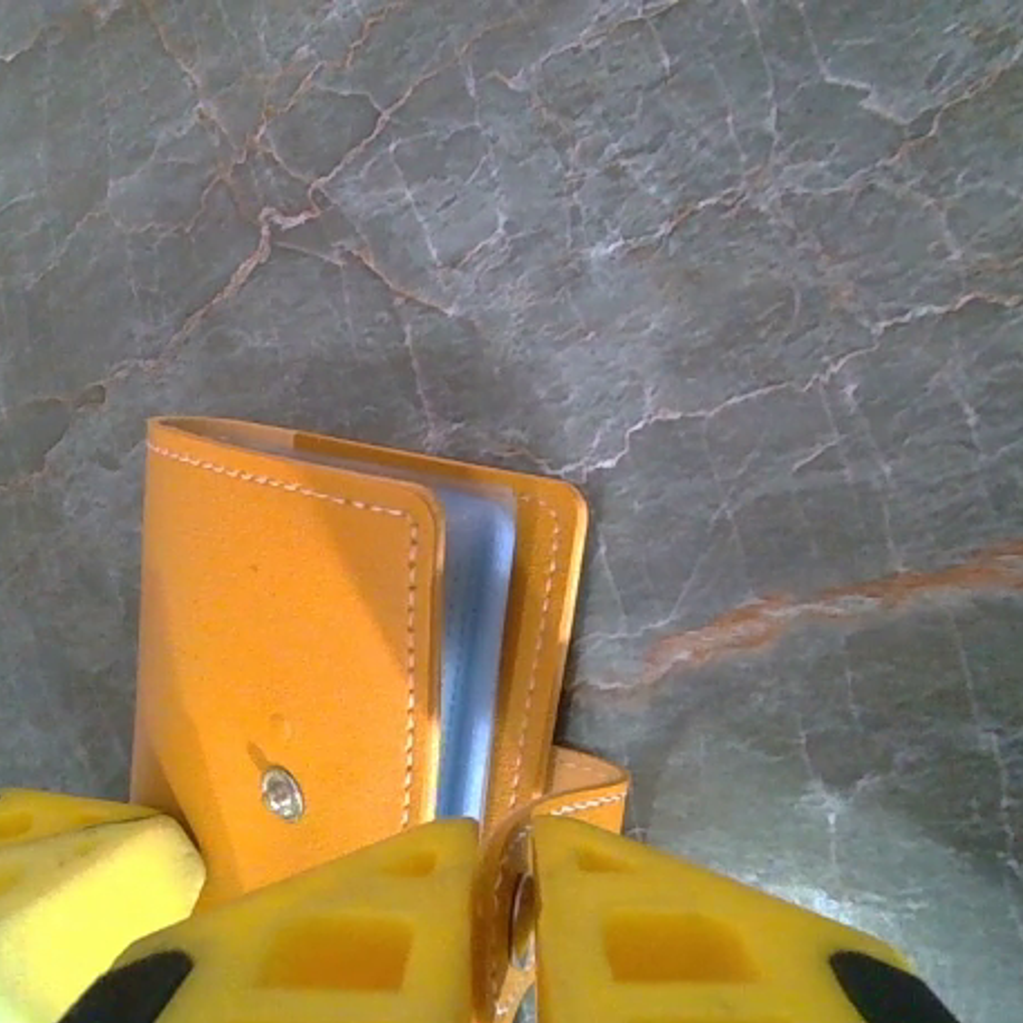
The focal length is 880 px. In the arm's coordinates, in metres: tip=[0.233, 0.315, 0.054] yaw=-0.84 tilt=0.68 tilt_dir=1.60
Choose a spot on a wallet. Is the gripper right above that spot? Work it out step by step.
Wallet: at (357, 605)
Going straight down, the gripper lands at: (649, 768)
Gap right in the image ≈ -0.031 m
Gap up in the image ≈ 0.024 m
Image right, in the arm's axes = (cos(yaw), sin(yaw)) = (cos(-0.84), sin(-0.84)) = (0.667, -0.745)
Image up, in the arm's axes = (-sin(yaw), cos(yaw)) = (0.745, 0.667)
Move = gap right · image right + gap up · image up = -0.031 · (0.667, -0.745) + 0.024 · (0.745, 0.667) = (-0.003, 0.039) m
New position = tip + move = (0.233, 0.315) + (-0.003, 0.039) = (0.230, 0.354) m
Distance to move = √((-0.003)² + 0.039²) = 0.039 m
Lined up (within 0.02 m)? 0.039 ≥ 0.02, so no
